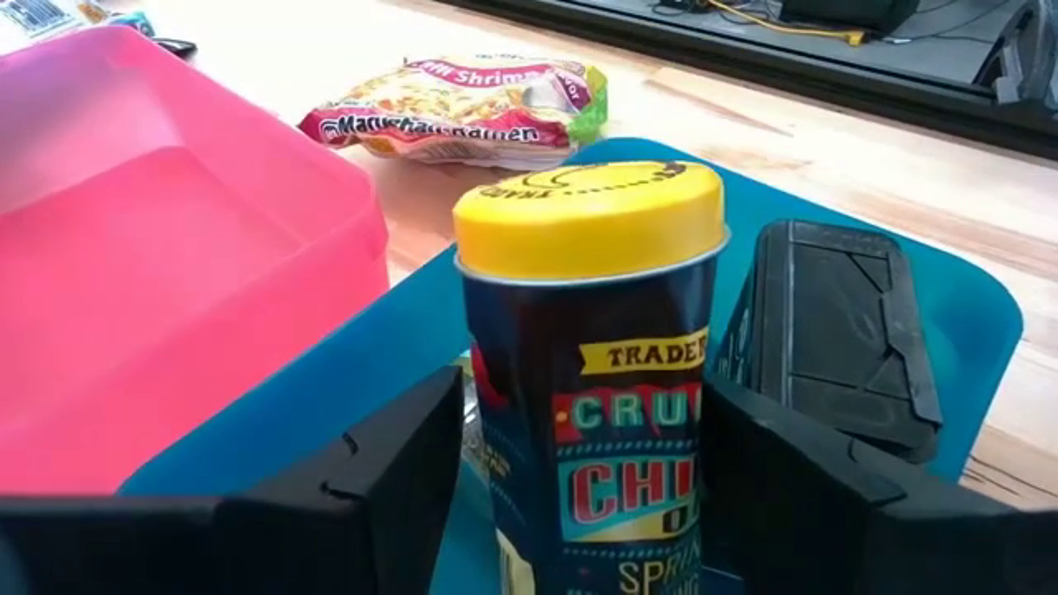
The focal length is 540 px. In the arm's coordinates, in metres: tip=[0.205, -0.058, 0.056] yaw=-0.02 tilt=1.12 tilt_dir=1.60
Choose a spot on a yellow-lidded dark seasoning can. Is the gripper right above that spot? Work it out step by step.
Yellow-lidded dark seasoning can: at (589, 240)
Going straight down, the gripper lands at: (581, 392)
Gap right in the image ~ 0.001 m
Gap up in the image ~ -0.007 m (as if seen from straight overhead; perspective puts the point's pixel above the landing spot)
Image right, in the arm's axes = (cos(yaw), sin(yaw)) = (cos(-0.02), sin(-0.02)) = (1.000, -0.020)
Image up, in the arm's axes = (-sin(yaw), cos(yaw)) = (0.020, 1.000)
Move = gap right * image right + gap up * image up = 0.001 * (1.000, -0.020) + (-0.007) * (0.020, 1.000) = (0.001, -0.007) m
Target = tip + move = (0.205, -0.058) + (0.001, -0.007) = (0.206, -0.065) m
Distance to move = sqrt(0.001**2 + (-0.007)**2) = 0.007 m
Lined up (within 0.02 m)? 0.007 < 0.02, so yes
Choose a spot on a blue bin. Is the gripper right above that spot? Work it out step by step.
Blue bin: at (405, 337)
Going straight down, the gripper lands at: (581, 392)
Gap right in the image ~ -0.049 m
Gap up in the image ~ 0.038 m
Image right, in the arm's axes = (cos(yaw), sin(yaw)) = (cos(-0.02), sin(-0.02)) = (1.000, -0.020)
Image up, in the arm's axes = (-sin(yaw), cos(yaw)) = (0.020, 1.000)
Move = gap right * image right + gap up * image up = -0.049 * (1.000, -0.020) + 0.038 * (0.020, 1.000) = (-0.048, 0.039) m
Target = tip + move = (0.205, -0.058) + (-0.048, 0.039) = (0.157, -0.019) m
Distance to move = sqrt((-0.048)**2 + 0.039**2) = 0.062 m
Lined up (within 0.02 m)? 0.062 >= 0.02, so no
